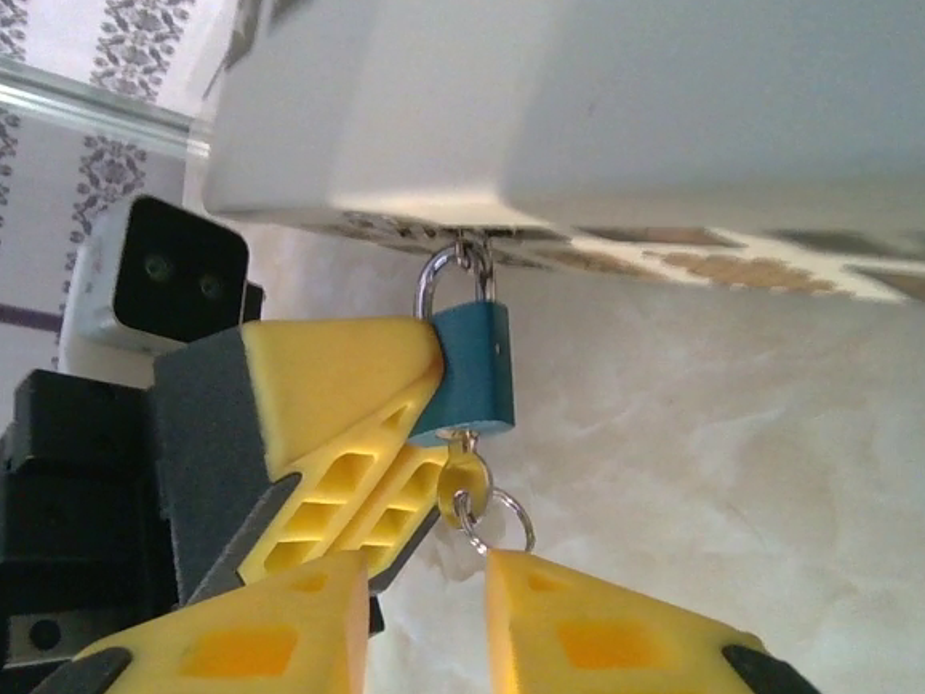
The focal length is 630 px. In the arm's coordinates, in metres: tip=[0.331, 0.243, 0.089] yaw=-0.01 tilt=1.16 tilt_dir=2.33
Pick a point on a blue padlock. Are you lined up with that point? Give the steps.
Blue padlock: at (471, 373)
Going straight down, the gripper lands at: (735, 560)
Error right in the image ≈ -0.008 m
Error up in the image ≈ 0.035 m
Image right, in the arm's axes = (cos(yaw), sin(yaw)) = (cos(-0.01), sin(-0.01)) = (1.000, -0.010)
Image up, in the arm's axes = (-sin(yaw), cos(yaw)) = (0.010, 1.000)
Move = error right × image right + error up × image up = -0.008 × (1.000, -0.010) + 0.035 × (0.010, 1.000) = (-0.008, 0.035) m
New position = tip + move = (0.331, 0.243) + (-0.008, 0.035) = (0.323, 0.278) m
Length of the move = √((-0.008)² + 0.035²) = 0.036 m
Lined up (within 0.02 m)? 0.036 ≥ 0.02, so no
